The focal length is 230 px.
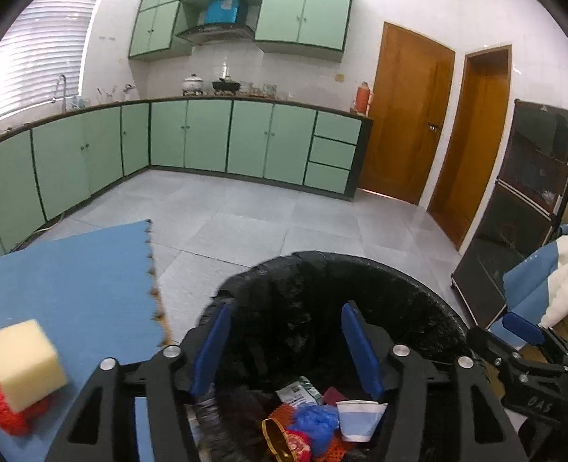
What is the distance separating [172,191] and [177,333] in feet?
4.254

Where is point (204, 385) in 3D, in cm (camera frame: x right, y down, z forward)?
(-3.0, 5.7, 6.9)

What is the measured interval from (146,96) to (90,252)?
292.2 cm

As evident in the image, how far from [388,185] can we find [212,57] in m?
2.372

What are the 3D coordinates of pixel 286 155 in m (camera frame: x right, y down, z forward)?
(0.018, -0.629, 1.882)

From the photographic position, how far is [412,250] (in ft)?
4.717

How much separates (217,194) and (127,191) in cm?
80.6

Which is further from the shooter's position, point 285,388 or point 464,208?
point 464,208

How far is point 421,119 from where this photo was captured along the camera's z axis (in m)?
1.917

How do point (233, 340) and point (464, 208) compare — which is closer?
point (233, 340)

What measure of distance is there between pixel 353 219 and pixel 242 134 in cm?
115.8

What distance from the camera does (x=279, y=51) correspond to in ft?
5.807

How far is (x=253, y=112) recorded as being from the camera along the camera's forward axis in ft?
5.711

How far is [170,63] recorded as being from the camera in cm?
196.1

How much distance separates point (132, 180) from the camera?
71.68 inches

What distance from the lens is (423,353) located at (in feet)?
0.845

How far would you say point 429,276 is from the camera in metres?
1.188

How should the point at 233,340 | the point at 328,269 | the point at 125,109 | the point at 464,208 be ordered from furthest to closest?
the point at 464,208
the point at 125,109
the point at 328,269
the point at 233,340

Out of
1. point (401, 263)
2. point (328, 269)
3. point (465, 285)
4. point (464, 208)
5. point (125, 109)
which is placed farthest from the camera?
point (464, 208)

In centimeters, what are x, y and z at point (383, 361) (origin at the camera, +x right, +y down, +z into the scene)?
(3.7, 4.8, 7.1)

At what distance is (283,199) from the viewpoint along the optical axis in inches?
71.05

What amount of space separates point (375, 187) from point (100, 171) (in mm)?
2649

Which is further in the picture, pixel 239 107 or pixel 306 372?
pixel 239 107
